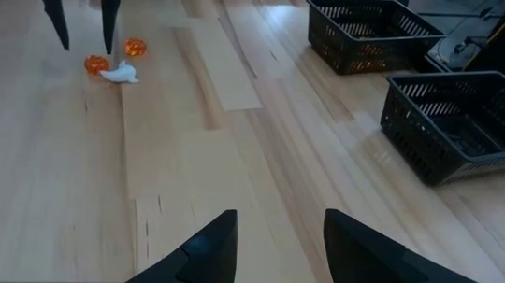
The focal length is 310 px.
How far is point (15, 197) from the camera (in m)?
0.204
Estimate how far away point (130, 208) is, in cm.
21.3
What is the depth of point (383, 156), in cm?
29.5
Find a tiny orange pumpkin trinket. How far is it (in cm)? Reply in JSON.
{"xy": [94, 63], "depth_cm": 30.5}
